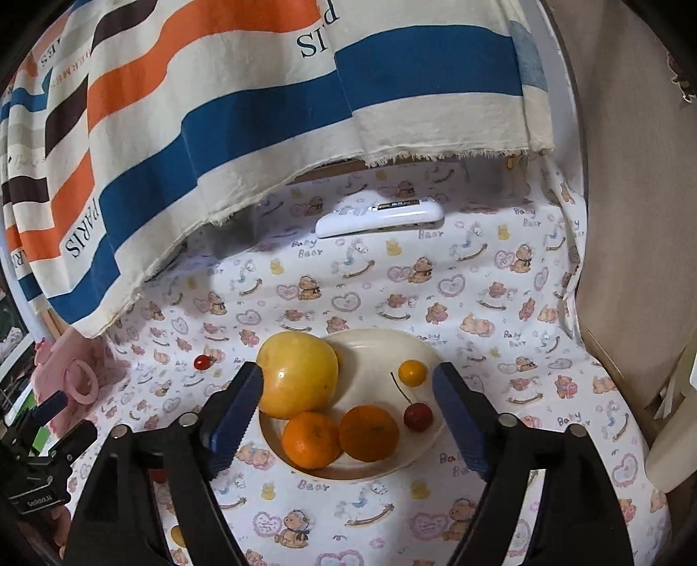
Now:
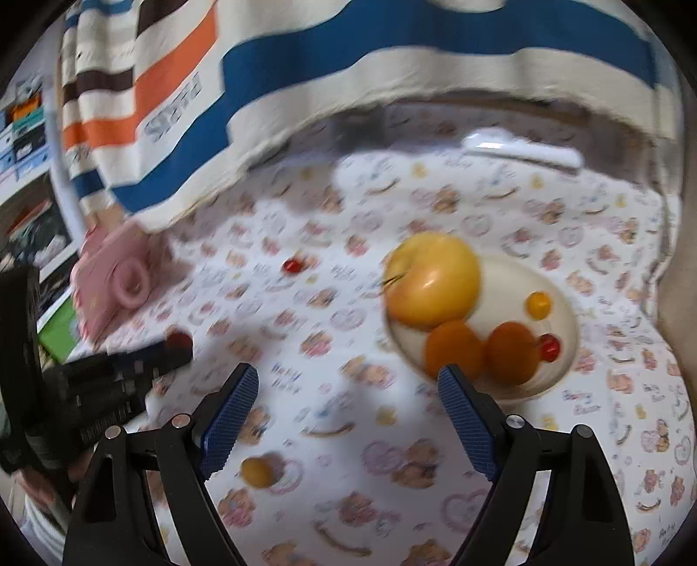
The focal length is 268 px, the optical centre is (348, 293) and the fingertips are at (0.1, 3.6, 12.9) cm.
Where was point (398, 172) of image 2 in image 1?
[259, 273]
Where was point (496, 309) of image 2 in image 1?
[370, 381]
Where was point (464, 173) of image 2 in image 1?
[317, 260]
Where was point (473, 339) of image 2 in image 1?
[319, 429]
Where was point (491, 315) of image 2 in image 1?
[363, 389]
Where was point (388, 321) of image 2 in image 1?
[263, 413]
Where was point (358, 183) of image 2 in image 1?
[232, 287]
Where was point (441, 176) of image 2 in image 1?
[297, 269]
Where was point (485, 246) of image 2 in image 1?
[364, 317]
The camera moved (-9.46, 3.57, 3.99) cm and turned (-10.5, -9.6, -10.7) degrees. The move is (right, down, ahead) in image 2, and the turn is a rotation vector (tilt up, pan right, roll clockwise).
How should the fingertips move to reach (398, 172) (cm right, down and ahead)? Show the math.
In image 1: (259, 273)
Lens distortion: too large to triangulate
Depth ≈ 26.3 cm
Right of the camera ≈ 5.3 cm
Down from the camera ≈ -13.0 cm
Offset = (right, down, depth) − fingertips = (5.3, -13.0, 26.3) − (0.1, 3.6, 12.9) = (5.2, -16.6, 13.4) cm
Between the fingers? no
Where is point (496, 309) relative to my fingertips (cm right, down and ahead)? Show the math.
In image 1: (370, 381)
Lens distortion: too large to triangulate
Depth ≈ 24.4 cm
Right of the camera ≈ 15.1 cm
Down from the camera ≈ 1.6 cm
Offset = (right, down, depth) − fingertips = (15.1, 1.6, 24.4) − (0.1, 3.6, 12.9) = (15.0, -2.0, 11.5) cm
Between the fingers? no
